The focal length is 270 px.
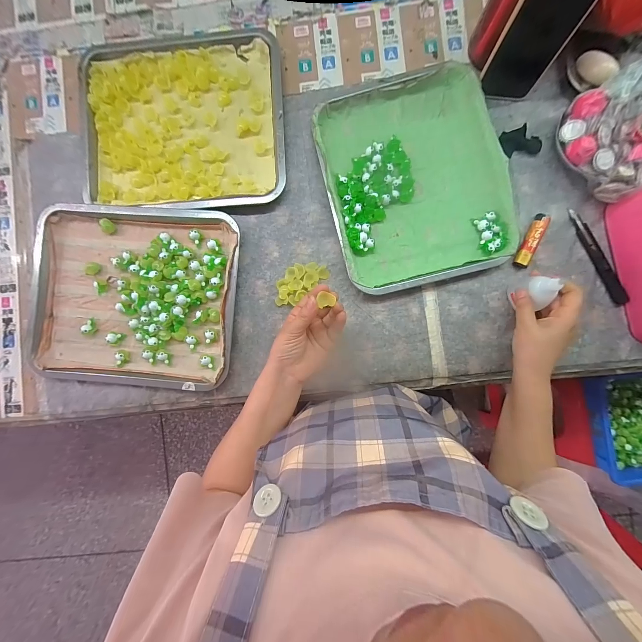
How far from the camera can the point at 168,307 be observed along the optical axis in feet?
1.305

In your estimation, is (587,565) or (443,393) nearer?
(587,565)

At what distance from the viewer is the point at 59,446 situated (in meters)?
1.185

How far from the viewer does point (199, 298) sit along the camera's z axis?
40.4cm

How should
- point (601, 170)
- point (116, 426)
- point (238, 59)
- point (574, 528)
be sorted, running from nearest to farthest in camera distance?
point (574, 528)
point (601, 170)
point (238, 59)
point (116, 426)

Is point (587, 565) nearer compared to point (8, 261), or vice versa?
point (587, 565)

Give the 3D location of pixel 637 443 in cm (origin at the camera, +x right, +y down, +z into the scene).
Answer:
(69.3, 26.7, 59.4)

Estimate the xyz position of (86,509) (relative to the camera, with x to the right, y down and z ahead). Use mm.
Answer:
(-1003, 807, 1165)

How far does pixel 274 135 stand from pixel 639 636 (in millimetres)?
568

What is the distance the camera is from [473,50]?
0.398 meters

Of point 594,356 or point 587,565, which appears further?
point 594,356

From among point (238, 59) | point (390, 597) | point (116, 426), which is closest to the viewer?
point (390, 597)

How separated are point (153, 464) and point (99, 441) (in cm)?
26.0

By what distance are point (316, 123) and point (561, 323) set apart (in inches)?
16.42

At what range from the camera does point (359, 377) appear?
40.1 centimetres

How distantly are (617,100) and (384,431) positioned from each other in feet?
1.633

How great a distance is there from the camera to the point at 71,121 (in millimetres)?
428

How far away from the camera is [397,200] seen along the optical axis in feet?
1.325

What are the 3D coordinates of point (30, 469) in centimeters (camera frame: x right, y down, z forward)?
(-129.1, 65.9, 121.0)

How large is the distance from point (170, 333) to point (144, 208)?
0.628 ft

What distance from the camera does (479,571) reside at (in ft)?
0.575

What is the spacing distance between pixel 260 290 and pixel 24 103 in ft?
1.586

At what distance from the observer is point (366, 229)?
0.394m
